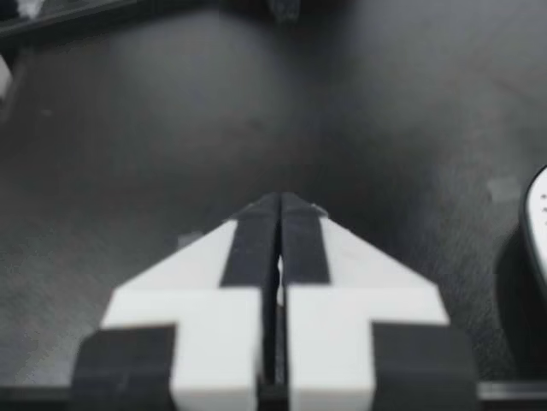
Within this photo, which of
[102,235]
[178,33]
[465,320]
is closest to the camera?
[465,320]

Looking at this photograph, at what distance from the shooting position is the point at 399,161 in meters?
0.387

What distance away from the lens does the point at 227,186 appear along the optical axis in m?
0.410

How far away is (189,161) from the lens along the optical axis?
43.6cm

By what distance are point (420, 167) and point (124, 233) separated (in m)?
0.219

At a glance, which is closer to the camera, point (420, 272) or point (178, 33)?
point (420, 272)

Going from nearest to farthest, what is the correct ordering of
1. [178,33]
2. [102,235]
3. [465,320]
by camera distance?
1. [465,320]
2. [102,235]
3. [178,33]

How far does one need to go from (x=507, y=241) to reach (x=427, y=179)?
0.225 ft

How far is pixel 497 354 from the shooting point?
0.290 m

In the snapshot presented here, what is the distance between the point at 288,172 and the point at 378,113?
0.086m

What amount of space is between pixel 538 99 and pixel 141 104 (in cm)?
33.1

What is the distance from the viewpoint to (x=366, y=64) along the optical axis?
46.1cm

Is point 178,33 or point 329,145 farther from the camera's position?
point 178,33

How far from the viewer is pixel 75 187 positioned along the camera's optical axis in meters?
0.447

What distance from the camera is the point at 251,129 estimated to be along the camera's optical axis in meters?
0.443

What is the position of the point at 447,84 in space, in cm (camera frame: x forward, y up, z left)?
(42.5, 10.1, -13.8)

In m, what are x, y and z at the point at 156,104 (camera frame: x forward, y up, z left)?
(0.493, 0.099, 0.103)

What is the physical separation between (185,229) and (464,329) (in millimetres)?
199

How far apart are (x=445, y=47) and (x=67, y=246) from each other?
34.3 centimetres

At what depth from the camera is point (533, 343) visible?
289mm

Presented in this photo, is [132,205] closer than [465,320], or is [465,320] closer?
[465,320]

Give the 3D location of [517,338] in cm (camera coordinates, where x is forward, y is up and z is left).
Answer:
(29.3, -6.7, -13.3)

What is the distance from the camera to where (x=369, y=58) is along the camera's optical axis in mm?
466
